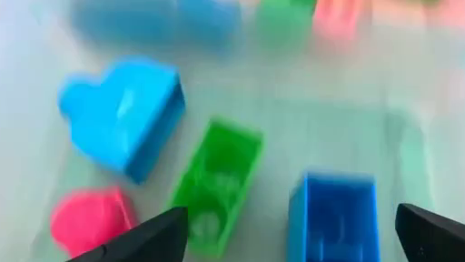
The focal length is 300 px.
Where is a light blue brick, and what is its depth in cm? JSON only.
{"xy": [125, 111], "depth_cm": 15.6}
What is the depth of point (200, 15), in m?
0.191
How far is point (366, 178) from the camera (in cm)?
19.3
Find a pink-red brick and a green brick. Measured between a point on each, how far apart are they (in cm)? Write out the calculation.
Pink-red brick: at (89, 219), depth ≈ 13.2 cm
Green brick: at (215, 186), depth ≈ 14.3 cm
Difference across the image ≈ 5.7 cm
Depth difference = 14.3 - 13.2 = 1.1 cm
Total distance = sqrt(difference across the image^2 + depth difference^2) = sqrt(5.7^2 + 1.1^2) = 5.8 cm
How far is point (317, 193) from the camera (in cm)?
13.4
